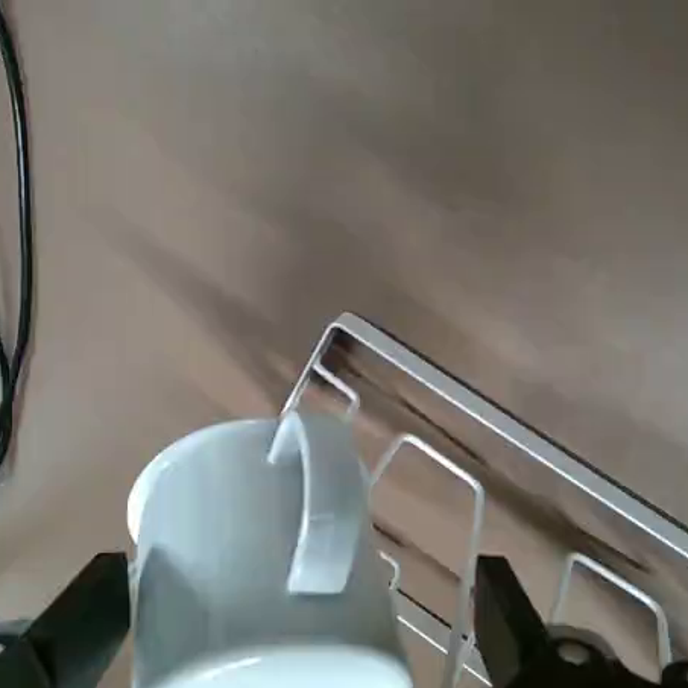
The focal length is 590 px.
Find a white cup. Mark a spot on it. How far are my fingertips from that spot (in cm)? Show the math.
Where the fingertips would meet: pixel (305, 563), depth: about 15.6 cm
White cup: pixel (268, 583), depth: about 12.3 cm
Forward = object depth - fingertip depth = 12.3 - 15.6 = -3.3 cm
Right of the fingertips: about -0.6 cm
Down from the fingertips: about -0.6 cm
Distance = sqrt(forward^2 + right^2 + down^2) = sqrt((-3.3)^2 + (-0.6)^2 + (-0.6)^2) = 3.4 cm
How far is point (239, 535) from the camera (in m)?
0.13
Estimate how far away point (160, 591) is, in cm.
13.0
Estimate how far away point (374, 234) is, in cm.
23.6
